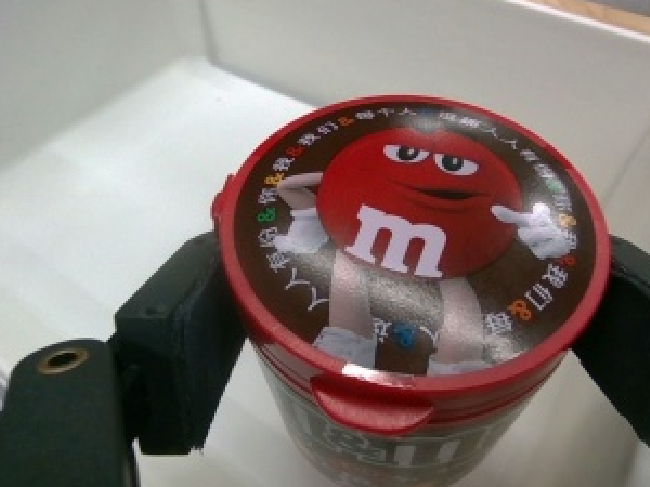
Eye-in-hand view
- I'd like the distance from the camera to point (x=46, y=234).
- about 9.2 in
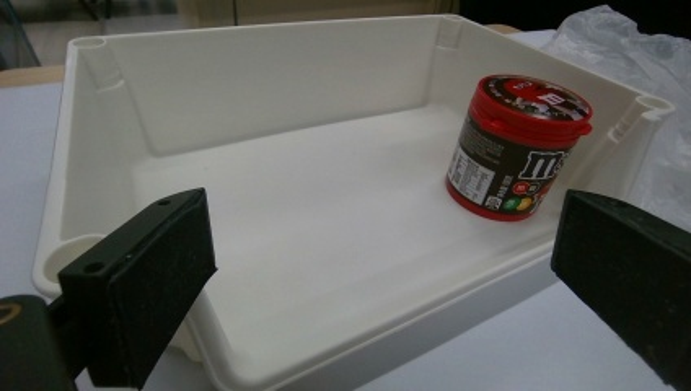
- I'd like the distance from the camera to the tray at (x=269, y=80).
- about 10.5 in
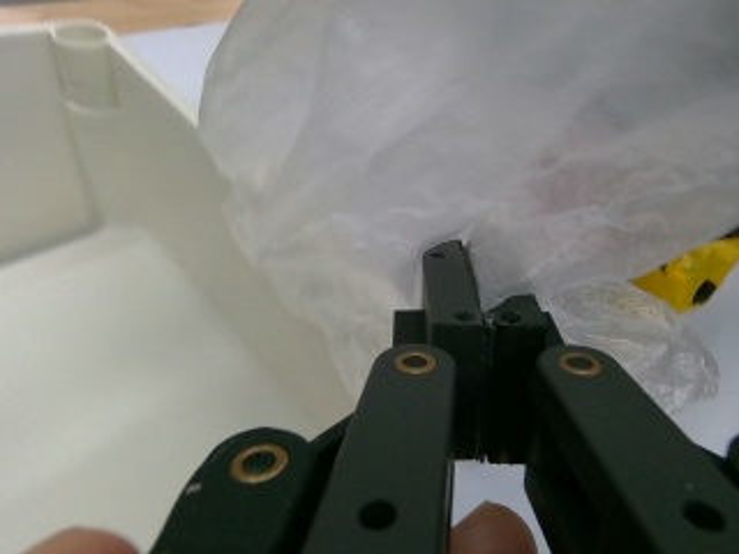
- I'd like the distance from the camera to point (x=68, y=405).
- about 6.9 in
